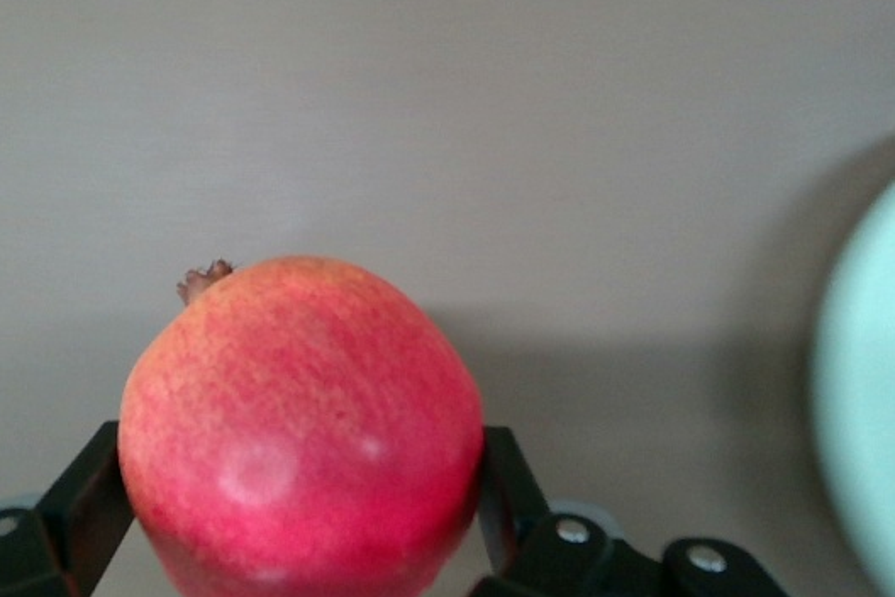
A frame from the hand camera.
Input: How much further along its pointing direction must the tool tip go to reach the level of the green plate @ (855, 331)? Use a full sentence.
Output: Along the tool axis, the green plate @ (855, 331) sits beyond the tool tip by 78 mm.
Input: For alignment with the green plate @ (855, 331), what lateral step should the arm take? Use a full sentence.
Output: Seen from the wrist camera, the green plate @ (855, 331) is offset from the fingertips by 198 mm to the right.
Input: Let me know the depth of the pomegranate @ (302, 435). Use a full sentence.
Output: In this image, the depth of the pomegranate @ (302, 435) is roughly 118 mm.
